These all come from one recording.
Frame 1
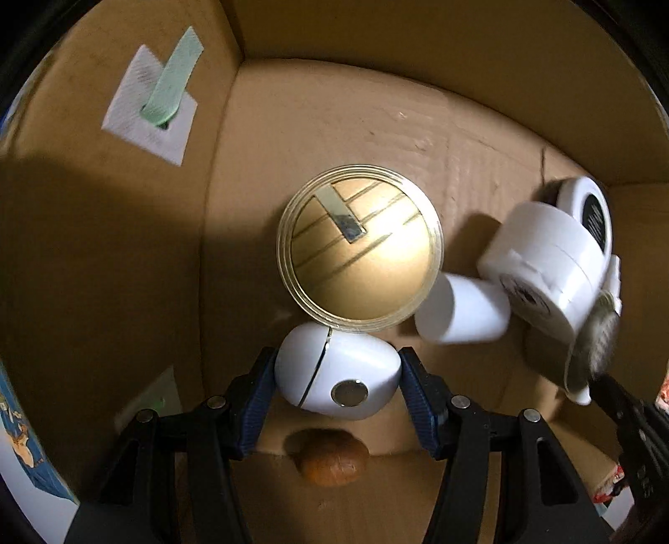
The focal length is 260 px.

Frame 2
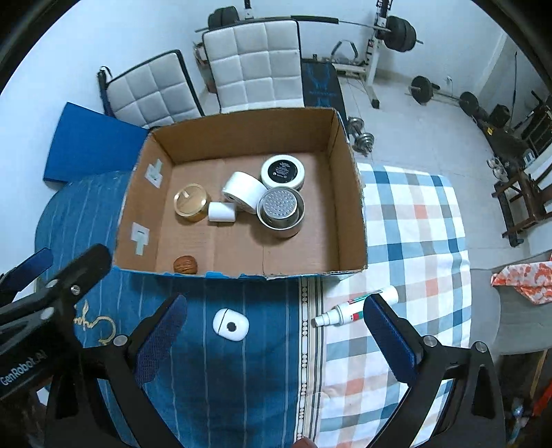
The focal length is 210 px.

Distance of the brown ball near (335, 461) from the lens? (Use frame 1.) It's about 11.0 centimetres away.
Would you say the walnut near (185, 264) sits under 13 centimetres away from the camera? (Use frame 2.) No.
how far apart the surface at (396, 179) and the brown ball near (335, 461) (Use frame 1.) Approximately 13.4 centimetres.
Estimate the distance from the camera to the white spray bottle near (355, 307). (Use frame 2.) About 28.1 centimetres.
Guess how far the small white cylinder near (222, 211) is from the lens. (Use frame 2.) About 33.9 centimetres from the camera.
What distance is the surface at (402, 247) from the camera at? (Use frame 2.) Its depth is about 32.4 centimetres.
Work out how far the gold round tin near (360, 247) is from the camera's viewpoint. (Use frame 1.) 8.9 centimetres or so.
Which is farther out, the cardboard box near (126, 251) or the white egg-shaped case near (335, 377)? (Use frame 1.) It would be the white egg-shaped case.
